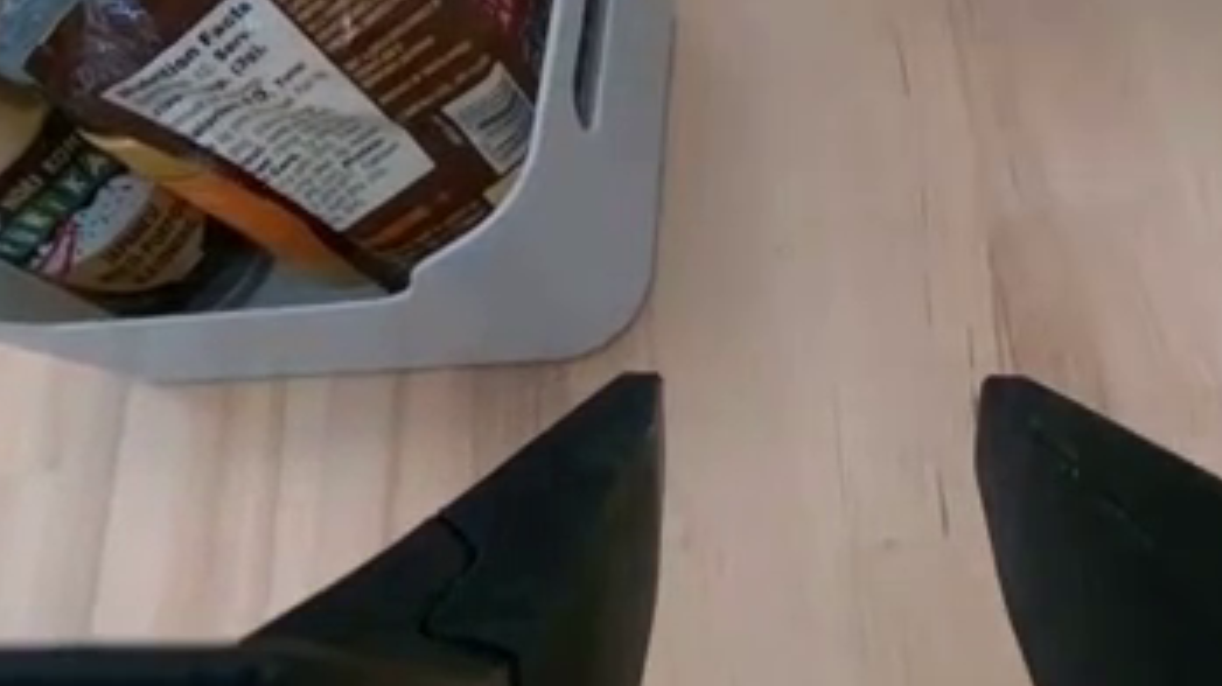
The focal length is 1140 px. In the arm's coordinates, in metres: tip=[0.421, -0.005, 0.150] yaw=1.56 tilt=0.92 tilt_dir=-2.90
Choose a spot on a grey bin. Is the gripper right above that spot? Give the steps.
Grey bin: pixel (540, 264)
Going straight down, the gripper lands at: (1004, 684)
Gap right in the image ≈ -0.082 m
Gap up in the image ≈ 0.080 m
Image right, in the arm's axes = (cos(yaw), sin(yaw)) = (cos(1.56), sin(1.56)) = (0.011, 1.000)
Image up, in the arm's axes = (-sin(yaw), cos(yaw)) = (-1.000, 0.011)
Move = gap right × image right + gap up × image up = -0.082 × (0.011, 1.000) + 0.080 × (-1.000, 0.011) = (-0.081, -0.081) m
New position = tip + move = (0.421, -0.005) + (-0.081, -0.081) = (0.340, -0.086) m
Length of the move = √((-0.081)² + (-0.081)²) = 0.115 m
Lined up (within 0.02 m)? 0.115 ≥ 0.02, so no
